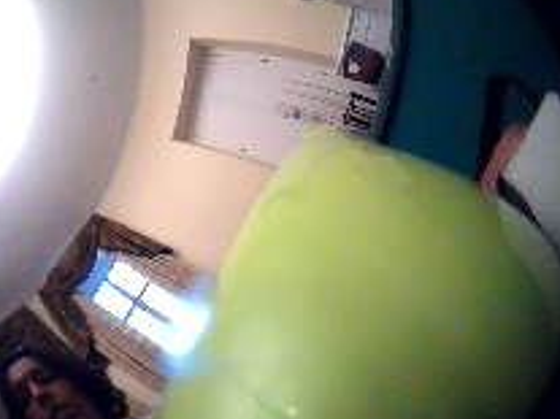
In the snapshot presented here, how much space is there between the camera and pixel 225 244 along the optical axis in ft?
8.761

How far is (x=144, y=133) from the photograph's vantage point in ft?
9.170

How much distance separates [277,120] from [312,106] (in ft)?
1.735

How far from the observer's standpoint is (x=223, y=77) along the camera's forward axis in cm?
277.6

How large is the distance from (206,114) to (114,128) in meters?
1.566

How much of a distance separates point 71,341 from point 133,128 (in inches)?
136.23

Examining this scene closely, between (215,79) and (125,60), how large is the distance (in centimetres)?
150.7

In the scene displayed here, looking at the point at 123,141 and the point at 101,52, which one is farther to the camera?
the point at 123,141

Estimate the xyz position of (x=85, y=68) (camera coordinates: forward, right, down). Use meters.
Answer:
(1.707, -2.567, -2.042)

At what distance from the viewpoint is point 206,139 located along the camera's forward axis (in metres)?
2.922

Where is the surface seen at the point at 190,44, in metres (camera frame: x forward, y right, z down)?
(2.340, -1.162, -2.438)

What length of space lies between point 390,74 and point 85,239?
3686 mm

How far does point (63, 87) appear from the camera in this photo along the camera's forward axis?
5.047 feet

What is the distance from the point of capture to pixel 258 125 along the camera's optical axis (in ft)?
9.386

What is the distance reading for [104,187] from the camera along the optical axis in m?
2.710

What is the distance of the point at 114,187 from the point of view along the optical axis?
2721 millimetres

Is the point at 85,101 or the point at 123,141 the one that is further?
the point at 123,141

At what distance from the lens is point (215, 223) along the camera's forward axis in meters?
2.708

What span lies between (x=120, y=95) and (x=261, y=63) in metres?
2.279

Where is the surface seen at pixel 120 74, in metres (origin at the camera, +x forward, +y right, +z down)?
(2.248, -2.344, -2.169)
